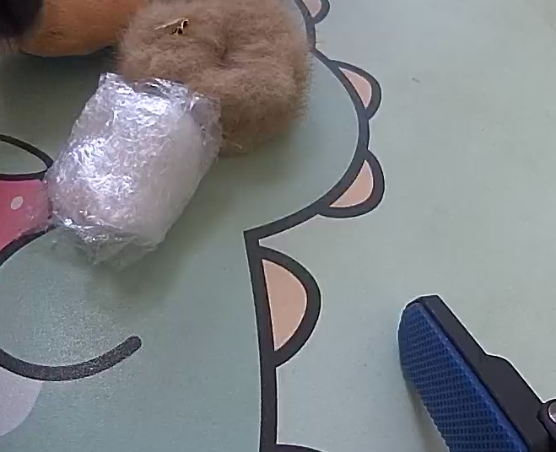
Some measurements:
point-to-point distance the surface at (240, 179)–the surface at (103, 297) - 2.0 inches
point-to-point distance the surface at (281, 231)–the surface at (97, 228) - 2.0 inches
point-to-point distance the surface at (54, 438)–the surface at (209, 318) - 1.8 inches
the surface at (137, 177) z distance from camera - 4.3 inches
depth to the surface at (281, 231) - 5.4 inches
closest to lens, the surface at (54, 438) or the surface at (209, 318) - The surface at (54, 438)
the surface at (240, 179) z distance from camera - 5.7 inches
